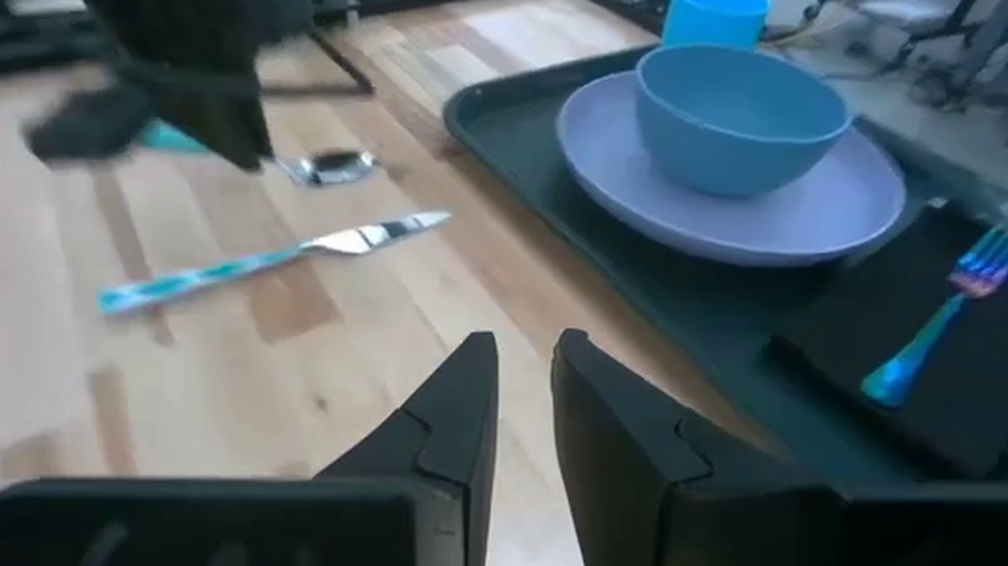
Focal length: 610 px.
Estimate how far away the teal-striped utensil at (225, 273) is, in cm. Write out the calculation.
True size ≈ 21.9 cm
Edge pixels: (99, 305), (443, 220)
Size in the image = √((443 − 99)² + (305 − 220)²) = 354 px
Distance from the camera = focal length × true size ÷ size in the image = 610 × 21.9 ÷ 354 = 37.7 cm
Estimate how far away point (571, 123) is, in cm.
48.5
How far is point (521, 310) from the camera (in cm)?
37.6
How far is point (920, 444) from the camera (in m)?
0.312
